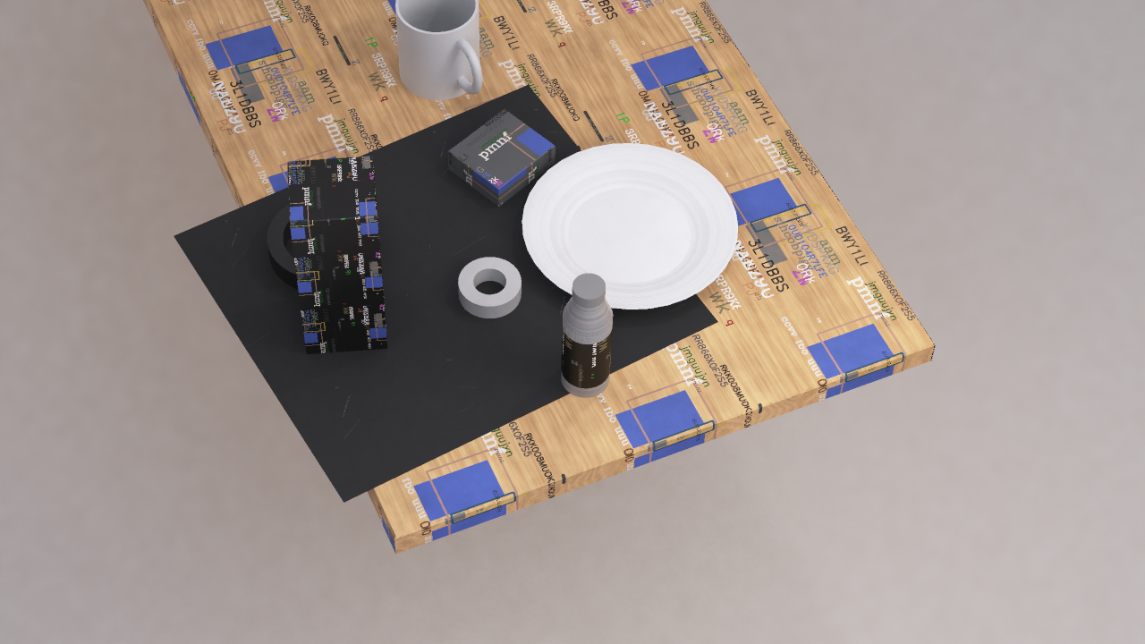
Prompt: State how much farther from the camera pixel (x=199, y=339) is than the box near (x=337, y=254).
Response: 0.90 m

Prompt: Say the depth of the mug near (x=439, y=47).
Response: 2.27 m

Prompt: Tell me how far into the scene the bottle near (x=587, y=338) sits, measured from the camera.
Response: 2.03 m

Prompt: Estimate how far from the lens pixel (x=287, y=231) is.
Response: 2.20 m

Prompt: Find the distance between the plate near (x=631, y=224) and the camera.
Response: 2.22 m

